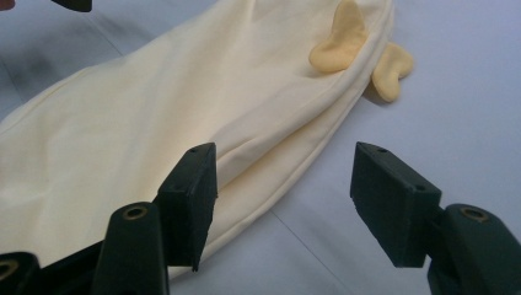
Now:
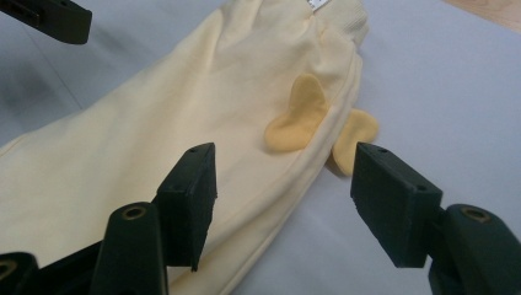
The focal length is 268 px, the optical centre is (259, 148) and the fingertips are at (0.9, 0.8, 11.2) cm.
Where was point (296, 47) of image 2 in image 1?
out of view
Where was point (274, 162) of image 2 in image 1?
[316, 83]
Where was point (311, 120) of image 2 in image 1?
[352, 44]
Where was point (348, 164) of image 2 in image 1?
[387, 89]
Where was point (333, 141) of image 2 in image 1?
[373, 67]
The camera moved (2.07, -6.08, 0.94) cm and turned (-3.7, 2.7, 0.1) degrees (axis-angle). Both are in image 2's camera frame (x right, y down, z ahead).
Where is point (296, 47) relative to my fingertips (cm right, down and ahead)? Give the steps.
Same point in image 1: out of view, so can't triangulate
Estimated depth: about 18.5 cm
Right of the camera = (x - centre x) * depth / focal length = (296 - 259) * 18.5 / 268 = 2.6 cm
Down from the camera = (y - centre y) * depth / focal length = (47 - 148) * 18.5 / 268 = -7.0 cm
From the fingertips = (right, down, depth) - fingertips = (2.6, -7.0, 18.5) - (0.9, 0.8, 11.2) = (1.7, -7.8, 7.3) cm
Between the fingers? no
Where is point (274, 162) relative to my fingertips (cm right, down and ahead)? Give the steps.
Same point in image 1: (316, 83)
Lens distortion: small
With the camera's turn undone = (316, 83) rotated by (3.7, -2.7, -0.1) degrees = (304, 65)
Parallax in y = 65 - 162 = -97 px
Pixels from centre = 65 - 148 = -83 px
Depth = (focal length * move down - pixels from centre * move ahead) / parallax = (268 * (-6.08) - (-83) * 0.94) / (-97) = (-1629.44 - (-78.02)) / (-97) = -1551.42 / (-97) = 16.0 cm
Right of the camera = (x - centre x) * depth / focal length = (274 - 259) * 16.0 / 268 = 0.9 cm
Down from the camera = (y - centre y) * depth / focal length = (162 - 148) * 16.0 / 268 = 0.8 cm
From the fingertips = (right, down, depth) - fingertips = (0.9, 0.8, 16.0) - (0.9, 0.8, 11.2) = (0.0, 0.0, 4.8) cm
Between the fingers? no
